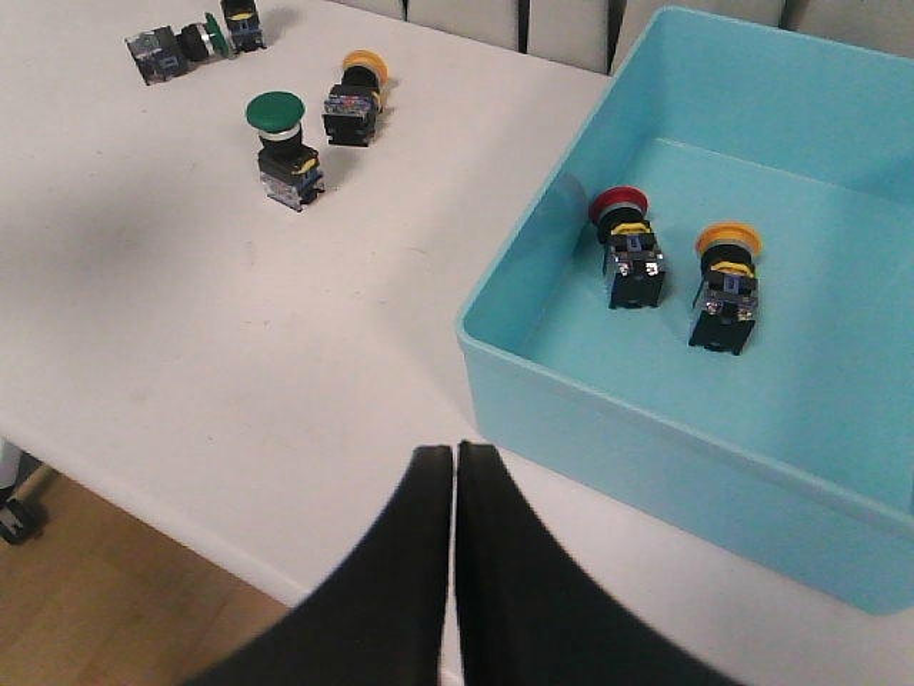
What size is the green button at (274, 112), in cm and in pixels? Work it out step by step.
Actual size ≈ 3.8 cm
Edge pixels: (246, 112), (303, 112)
Apparent size = 303 − 246 = 57 px
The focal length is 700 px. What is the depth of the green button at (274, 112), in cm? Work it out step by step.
Depth = focal length × actual size ÷ apparent size = 700 × 3.8 ÷ 57 = 46.7 cm
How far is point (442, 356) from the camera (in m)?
0.445
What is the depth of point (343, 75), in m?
0.582
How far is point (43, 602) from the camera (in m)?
1.061
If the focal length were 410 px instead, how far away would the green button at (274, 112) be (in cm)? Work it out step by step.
Depth = focal length × actual size ÷ apparent size = 410 × 3.8 ÷ 57 = 27.3 cm
